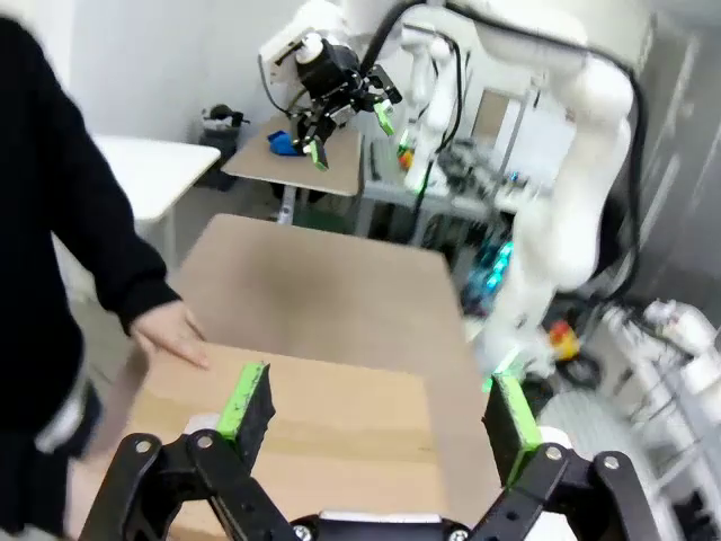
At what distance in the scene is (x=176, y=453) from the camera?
0.310 feet

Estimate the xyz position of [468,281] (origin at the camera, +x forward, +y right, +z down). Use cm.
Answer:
(221.6, 59.4, 2.5)

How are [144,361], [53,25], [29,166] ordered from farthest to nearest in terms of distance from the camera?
1. [53,25]
2. [144,361]
3. [29,166]

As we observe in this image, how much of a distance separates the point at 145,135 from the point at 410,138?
5.259 feet

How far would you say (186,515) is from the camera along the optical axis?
31.4 cm

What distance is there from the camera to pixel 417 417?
1.563 feet

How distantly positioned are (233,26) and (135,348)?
2863mm

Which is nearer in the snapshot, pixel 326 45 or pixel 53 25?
pixel 326 45

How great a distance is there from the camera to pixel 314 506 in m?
0.355

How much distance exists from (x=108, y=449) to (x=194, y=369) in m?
0.173

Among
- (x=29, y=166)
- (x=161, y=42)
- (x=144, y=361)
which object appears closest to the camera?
(x=29, y=166)

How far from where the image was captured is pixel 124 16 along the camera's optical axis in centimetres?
145.9

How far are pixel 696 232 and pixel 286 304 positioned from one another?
8.384 ft

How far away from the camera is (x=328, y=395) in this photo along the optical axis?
0.477m

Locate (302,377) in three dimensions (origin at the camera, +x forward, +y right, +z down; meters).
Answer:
(0.490, -0.072, 0.123)

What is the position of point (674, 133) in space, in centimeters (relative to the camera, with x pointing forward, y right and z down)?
(219.3, 225.3, -102.9)

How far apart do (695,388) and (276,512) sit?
1161mm

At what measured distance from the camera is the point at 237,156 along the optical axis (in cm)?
171.8

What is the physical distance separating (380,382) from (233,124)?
2669 mm

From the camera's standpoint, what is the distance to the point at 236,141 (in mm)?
2871

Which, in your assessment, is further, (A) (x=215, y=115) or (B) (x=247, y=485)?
(A) (x=215, y=115)

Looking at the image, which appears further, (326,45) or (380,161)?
(380,161)

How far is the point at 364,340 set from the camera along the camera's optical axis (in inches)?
28.40
